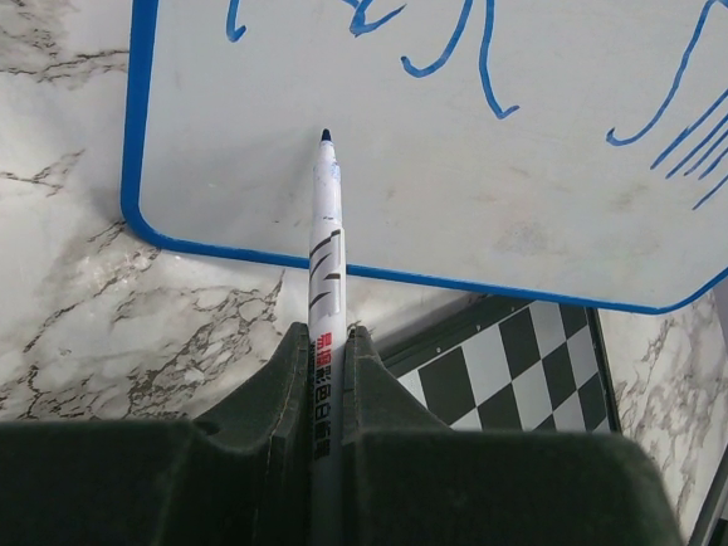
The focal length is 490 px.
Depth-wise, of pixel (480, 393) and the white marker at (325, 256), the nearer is the white marker at (325, 256).
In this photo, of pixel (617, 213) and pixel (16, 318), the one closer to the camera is pixel (16, 318).
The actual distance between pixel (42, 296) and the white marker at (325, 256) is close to 9.8 cm.
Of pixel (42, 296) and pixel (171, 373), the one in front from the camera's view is pixel (42, 296).
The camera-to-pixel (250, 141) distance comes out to 14.8 cm.
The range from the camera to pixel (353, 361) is 10.5 cm.
